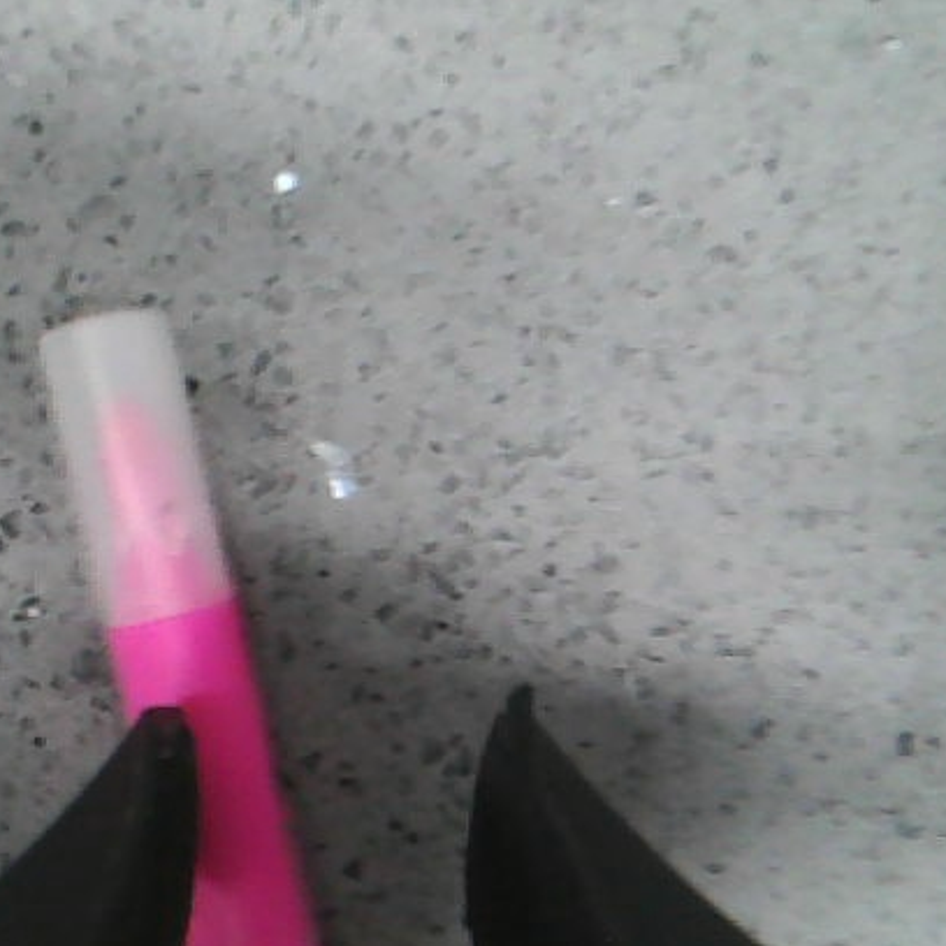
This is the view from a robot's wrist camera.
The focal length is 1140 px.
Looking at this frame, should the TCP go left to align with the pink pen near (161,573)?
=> yes
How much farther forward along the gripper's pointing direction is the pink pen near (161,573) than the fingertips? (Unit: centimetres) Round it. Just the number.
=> 2
